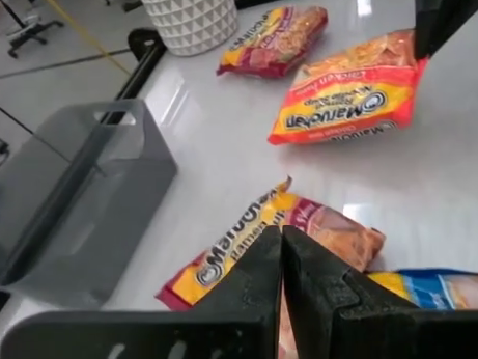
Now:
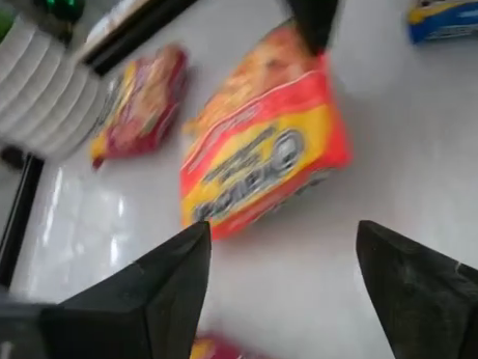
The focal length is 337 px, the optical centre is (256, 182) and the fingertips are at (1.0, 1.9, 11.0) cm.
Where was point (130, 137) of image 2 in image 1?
[266, 60]
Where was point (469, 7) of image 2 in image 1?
out of view
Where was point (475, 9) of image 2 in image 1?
out of view
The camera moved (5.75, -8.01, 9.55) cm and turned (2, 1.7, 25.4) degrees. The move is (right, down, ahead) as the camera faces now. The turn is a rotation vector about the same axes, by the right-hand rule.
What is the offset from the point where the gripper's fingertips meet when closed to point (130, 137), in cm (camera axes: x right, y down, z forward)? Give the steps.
Same point in image 1: (266, 60)
Lens distortion: small
Without the rotation = (266, 60) rotated by (-2, -1.7, -25.4) degrees = (206, 82)
Shift in x = 206 - 130 = 76 px
Pixels from centre = 206 - 256 = -50 px
Depth = (focal length * move right - pixels from centre * move ahead) / shift = (337 * 5.75 - (-50) * 9.55) / 76 = (1937.75 - (-477.5)) / 76 = 2415.25 / 76 = 31.8 cm
Right of the camera = (x - centre x) * depth / focal length = (130 - 256) * 31.8 / 337 = -11.9 cm
Down from the camera = (y - centre y) * depth / focal length = (137 - 182) * 31.8 / 337 = -4.2 cm
Offset = (right, down, depth) - fingertips = (-11.9, -4.2, 31.8) - (1.0, 1.9, 11.0) = (-12.9, -6.1, 20.8) cm
Between the fingers? no
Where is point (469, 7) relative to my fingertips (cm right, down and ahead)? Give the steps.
Same point in image 1: out of view, so can't triangulate
Estimated depth ≈ 18.1 cm
Right of the camera ≈ 11.6 cm
Down from the camera ≈ -9.5 cm
Offset = (right, down, depth) - fingertips = (11.6, -9.5, 18.1) - (1.0, 1.9, 11.0) = (10.6, -11.4, 7.1) cm
Between the fingers? no
